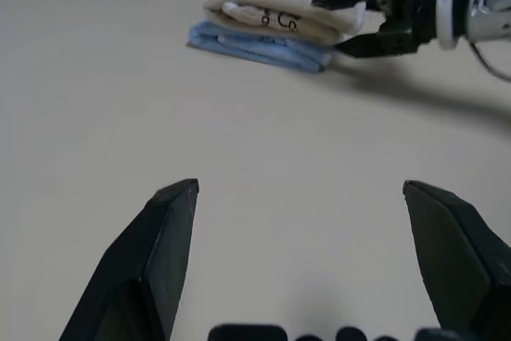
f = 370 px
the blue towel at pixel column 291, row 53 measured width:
3 centimeters
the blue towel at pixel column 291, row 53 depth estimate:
49 centimeters
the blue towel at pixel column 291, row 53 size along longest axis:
20 centimeters
